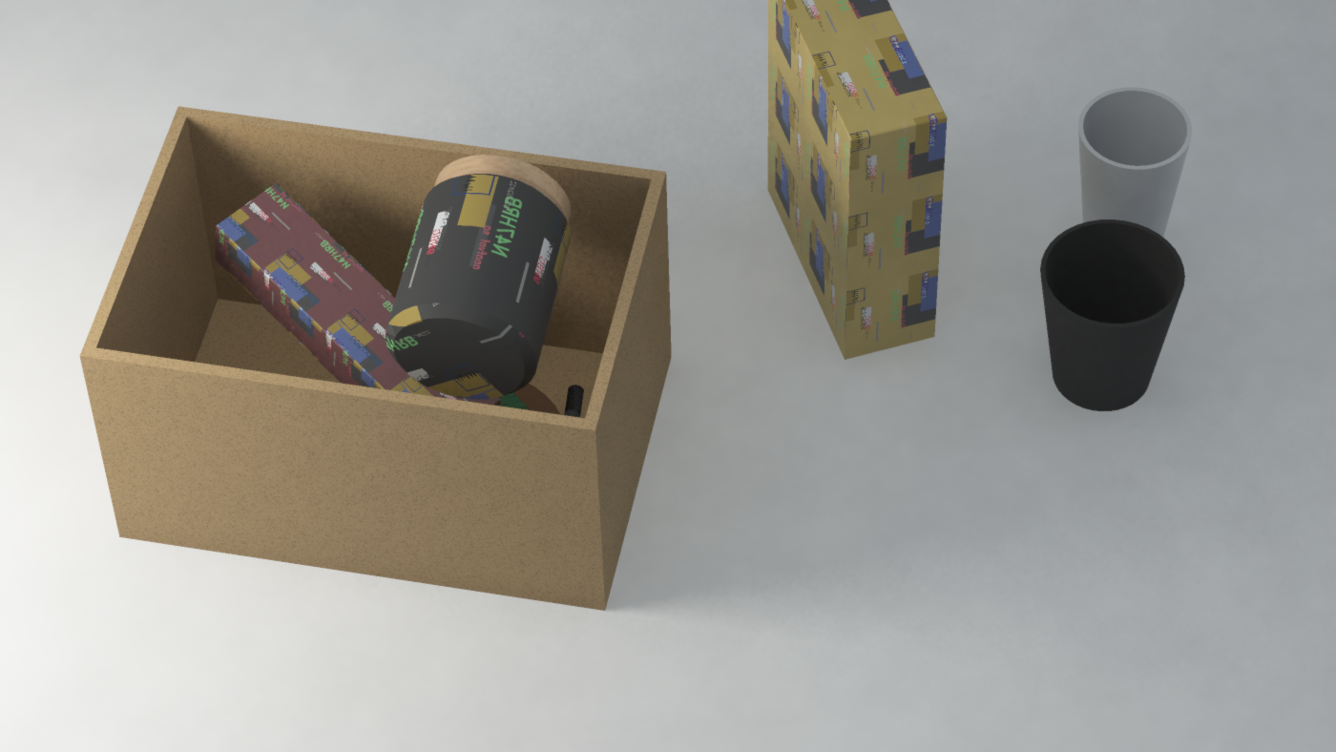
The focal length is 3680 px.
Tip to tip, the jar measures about 0.14m.
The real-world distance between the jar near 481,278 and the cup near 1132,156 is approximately 0.48m.
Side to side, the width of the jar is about 0.09m.
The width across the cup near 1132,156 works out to 0.06m.
